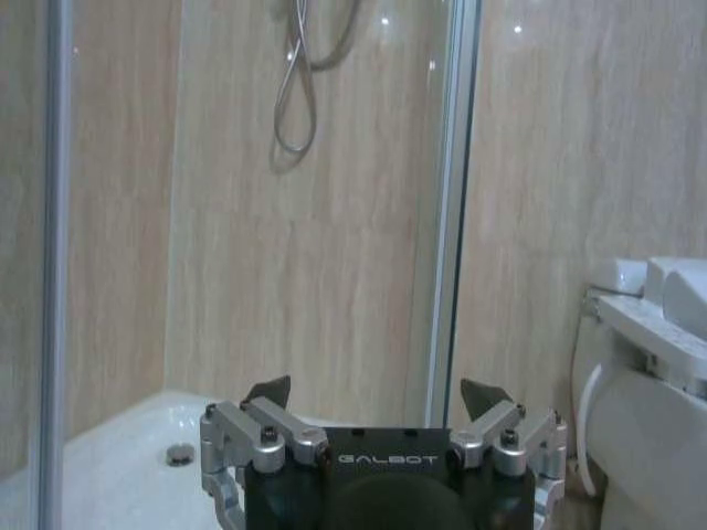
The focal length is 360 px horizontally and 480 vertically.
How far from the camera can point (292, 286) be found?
1.020 meters

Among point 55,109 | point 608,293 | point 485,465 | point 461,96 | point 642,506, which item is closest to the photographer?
point 485,465

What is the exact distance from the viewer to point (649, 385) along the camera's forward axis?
2.278ft

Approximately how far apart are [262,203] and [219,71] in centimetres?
32.8

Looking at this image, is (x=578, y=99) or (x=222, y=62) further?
(x=222, y=62)

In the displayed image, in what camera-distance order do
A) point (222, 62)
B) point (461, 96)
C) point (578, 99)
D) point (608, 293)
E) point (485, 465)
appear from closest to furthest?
point (485, 465) < point (461, 96) < point (608, 293) < point (578, 99) < point (222, 62)

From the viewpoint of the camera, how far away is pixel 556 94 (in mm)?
967

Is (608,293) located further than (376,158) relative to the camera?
No

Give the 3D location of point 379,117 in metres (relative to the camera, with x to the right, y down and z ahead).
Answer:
(0.058, -0.323, 1.007)

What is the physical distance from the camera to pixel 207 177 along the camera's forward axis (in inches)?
41.37

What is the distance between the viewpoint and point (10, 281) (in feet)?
2.181

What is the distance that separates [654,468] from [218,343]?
3.408 feet

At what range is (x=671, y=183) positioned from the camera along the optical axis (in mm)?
935

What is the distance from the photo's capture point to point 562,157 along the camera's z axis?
96.4cm

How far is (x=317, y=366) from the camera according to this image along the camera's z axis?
1007 millimetres

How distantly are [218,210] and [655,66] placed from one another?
1.232 metres

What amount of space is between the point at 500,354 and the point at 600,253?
1.090 ft

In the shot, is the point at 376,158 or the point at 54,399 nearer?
the point at 54,399

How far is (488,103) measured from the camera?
3.236ft

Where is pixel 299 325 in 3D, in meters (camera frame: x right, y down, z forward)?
(-0.166, 0.115, 1.015)

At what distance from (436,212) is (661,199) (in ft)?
2.435

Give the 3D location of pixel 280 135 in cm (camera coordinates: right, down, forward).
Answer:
(-22.7, -29.4, 103.3)

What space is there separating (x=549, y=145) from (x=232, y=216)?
89.9cm
